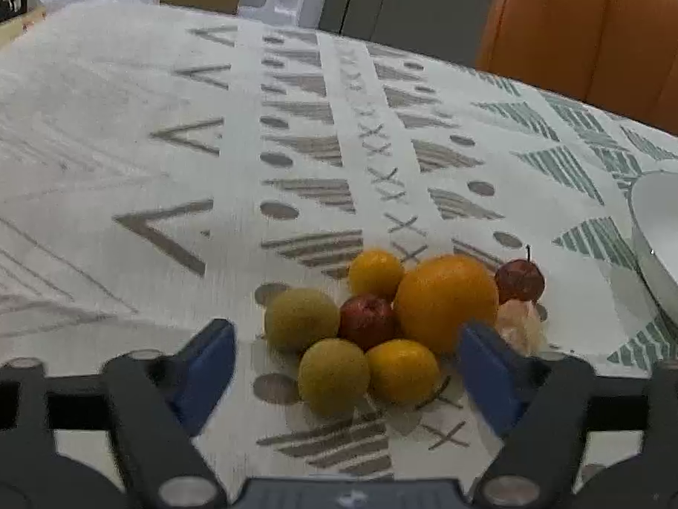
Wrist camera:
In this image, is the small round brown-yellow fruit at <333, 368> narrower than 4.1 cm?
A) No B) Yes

B

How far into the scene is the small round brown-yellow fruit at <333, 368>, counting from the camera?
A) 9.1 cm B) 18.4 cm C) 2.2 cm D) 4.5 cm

B

